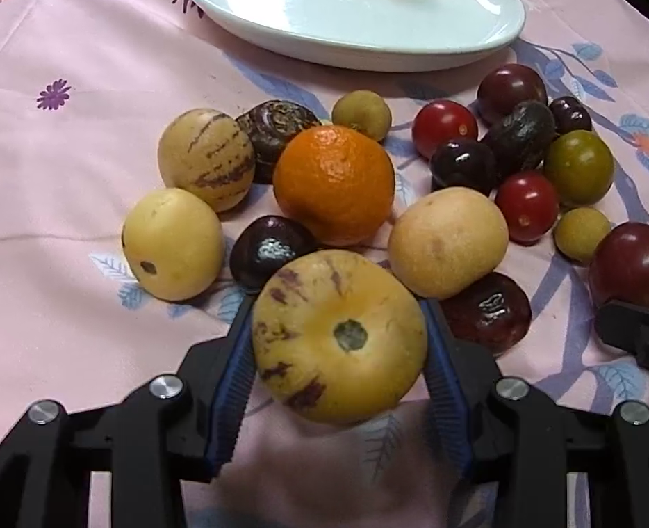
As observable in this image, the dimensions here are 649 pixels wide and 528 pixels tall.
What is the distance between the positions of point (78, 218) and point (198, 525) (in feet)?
0.441

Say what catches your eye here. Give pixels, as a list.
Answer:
- white oval plate (269, 14)

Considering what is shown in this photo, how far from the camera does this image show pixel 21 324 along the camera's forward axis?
13.8cm

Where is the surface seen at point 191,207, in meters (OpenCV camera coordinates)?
(-0.046, -0.018, 0.140)

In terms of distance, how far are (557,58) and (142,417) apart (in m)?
0.341

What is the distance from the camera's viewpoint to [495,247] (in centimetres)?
14.3

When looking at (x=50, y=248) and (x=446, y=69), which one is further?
(x=446, y=69)

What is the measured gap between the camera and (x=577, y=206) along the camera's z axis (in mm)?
182

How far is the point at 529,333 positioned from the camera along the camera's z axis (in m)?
0.155

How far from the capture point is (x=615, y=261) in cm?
13.4

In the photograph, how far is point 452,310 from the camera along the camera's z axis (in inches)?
5.63

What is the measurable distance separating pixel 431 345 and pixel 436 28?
25.3 cm

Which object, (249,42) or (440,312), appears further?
(249,42)

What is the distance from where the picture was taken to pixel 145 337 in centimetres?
14.3

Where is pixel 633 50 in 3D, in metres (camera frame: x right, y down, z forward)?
(0.296, -0.190, 0.289)

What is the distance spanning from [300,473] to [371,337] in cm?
5.0

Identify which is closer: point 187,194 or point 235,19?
point 187,194

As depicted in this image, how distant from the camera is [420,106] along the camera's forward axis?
0.737 feet
